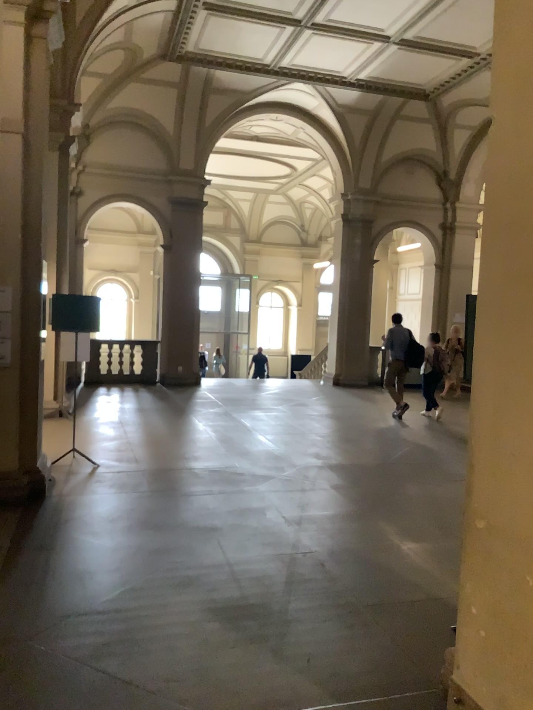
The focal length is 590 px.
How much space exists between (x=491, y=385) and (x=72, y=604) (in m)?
2.55

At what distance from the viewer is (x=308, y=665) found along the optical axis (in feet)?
9.31

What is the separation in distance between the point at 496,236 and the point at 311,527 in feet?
10.0

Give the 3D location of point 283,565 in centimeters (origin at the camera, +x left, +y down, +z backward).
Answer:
(-12, 145, -393)

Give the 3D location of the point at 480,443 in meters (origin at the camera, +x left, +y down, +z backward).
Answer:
(-0.84, 0.38, -2.31)

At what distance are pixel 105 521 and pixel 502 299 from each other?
353cm

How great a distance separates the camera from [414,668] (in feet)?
9.31

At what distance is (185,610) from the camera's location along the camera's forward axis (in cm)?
330

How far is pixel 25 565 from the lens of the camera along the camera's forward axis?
3742 mm

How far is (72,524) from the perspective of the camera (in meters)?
4.48

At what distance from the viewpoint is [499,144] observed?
2.22 meters

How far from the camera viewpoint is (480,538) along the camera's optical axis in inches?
89.2

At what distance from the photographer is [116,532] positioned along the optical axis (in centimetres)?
438

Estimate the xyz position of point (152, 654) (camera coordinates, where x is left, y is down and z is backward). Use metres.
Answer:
(0.54, 1.48, -2.86)

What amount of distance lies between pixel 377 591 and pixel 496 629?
1550mm

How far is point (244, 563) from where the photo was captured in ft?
13.0
